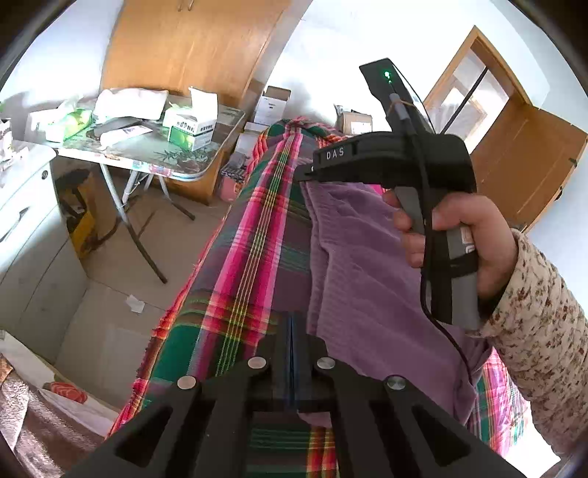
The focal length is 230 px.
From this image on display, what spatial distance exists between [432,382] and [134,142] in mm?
663

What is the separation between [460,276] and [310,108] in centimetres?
146.9

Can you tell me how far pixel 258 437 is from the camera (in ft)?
0.30

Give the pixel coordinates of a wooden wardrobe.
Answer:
(184, 44)

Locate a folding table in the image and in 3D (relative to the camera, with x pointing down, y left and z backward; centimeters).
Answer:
(176, 166), at (-18.8, 23.5, -39.1)

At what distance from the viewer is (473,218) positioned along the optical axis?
0.11 metres

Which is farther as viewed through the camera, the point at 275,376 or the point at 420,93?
the point at 420,93

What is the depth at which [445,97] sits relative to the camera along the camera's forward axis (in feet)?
3.81

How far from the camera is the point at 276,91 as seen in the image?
3.644 ft

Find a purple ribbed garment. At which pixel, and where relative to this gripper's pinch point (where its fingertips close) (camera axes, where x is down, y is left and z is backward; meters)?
(367,265), offset (-0.028, -0.069, -0.067)

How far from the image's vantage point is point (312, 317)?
0.493 feet

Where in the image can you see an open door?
[521,158]

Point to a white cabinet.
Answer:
(29,228)

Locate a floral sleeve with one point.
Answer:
[539,325]

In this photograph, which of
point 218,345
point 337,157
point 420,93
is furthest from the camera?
point 420,93

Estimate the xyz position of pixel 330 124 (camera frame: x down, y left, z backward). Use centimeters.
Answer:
(-88.2, -25.8, -128.7)

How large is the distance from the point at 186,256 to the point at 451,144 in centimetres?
98.1

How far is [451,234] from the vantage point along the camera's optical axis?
127 millimetres

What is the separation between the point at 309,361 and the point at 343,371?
0.01m

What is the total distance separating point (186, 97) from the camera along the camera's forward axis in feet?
2.25

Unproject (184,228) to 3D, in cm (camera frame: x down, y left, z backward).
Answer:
(-13.8, 50.8, -97.6)

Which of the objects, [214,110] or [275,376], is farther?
[214,110]

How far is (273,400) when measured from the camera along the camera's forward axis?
0.07m
